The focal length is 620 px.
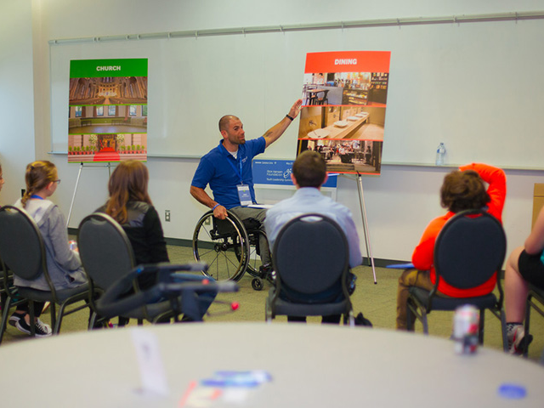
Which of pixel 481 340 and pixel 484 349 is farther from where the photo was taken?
pixel 481 340

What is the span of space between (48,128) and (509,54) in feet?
18.0

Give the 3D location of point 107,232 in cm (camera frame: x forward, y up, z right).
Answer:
(282, -13, -75)

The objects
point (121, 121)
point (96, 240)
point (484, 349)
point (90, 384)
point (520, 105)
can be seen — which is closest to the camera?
point (90, 384)

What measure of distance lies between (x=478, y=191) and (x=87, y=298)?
211 centimetres

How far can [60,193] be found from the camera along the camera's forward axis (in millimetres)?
7900

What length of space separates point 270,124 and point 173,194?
4.97 ft

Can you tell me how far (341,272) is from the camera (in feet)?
9.61

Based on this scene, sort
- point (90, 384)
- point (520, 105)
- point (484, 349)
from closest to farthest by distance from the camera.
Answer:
point (90, 384) → point (484, 349) → point (520, 105)

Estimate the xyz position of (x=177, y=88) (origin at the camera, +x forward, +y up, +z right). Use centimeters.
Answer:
(703, 131, -108)

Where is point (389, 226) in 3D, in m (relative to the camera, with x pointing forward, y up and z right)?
(6.17, -0.22, 1.17)

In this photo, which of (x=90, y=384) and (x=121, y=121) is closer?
(x=90, y=384)

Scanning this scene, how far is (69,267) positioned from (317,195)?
1.40m

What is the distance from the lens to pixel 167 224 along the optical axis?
7302 millimetres

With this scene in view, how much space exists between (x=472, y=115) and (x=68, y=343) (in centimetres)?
482

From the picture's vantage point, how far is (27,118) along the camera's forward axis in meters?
7.75

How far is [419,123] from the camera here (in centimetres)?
590

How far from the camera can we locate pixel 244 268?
505 cm

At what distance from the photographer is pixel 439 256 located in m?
2.92

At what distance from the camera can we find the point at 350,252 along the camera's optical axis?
3.04 meters

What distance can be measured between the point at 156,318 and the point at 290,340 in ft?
4.54

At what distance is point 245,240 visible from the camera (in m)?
4.98

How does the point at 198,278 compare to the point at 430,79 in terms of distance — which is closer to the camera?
the point at 198,278
